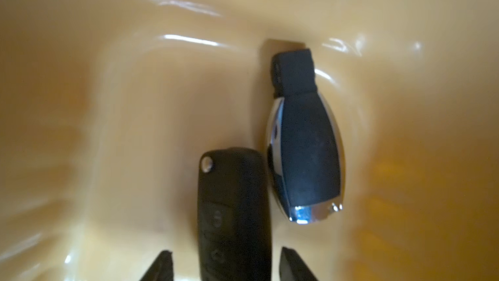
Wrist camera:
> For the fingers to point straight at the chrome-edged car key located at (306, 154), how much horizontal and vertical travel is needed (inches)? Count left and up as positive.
-1.5, +1.4
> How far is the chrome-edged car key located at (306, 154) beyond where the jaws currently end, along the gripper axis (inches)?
0.9
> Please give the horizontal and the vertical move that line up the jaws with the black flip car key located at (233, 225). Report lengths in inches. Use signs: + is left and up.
-0.1, +0.8
